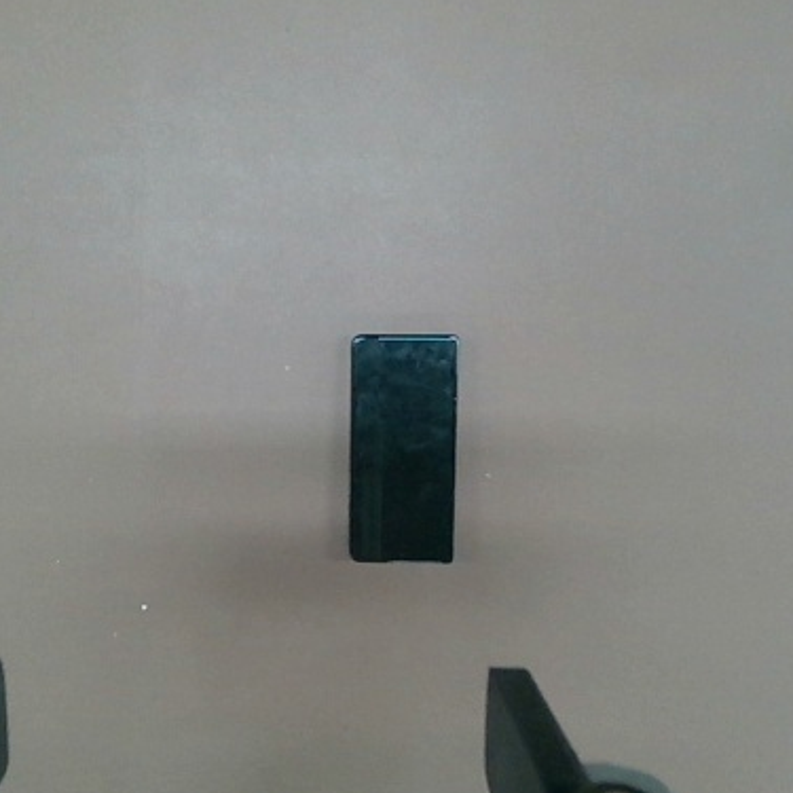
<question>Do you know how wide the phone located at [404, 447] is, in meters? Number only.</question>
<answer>0.071</answer>
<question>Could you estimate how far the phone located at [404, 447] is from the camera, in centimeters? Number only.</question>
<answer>54.9</answer>
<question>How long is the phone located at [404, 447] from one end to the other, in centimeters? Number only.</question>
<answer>15.4</answer>
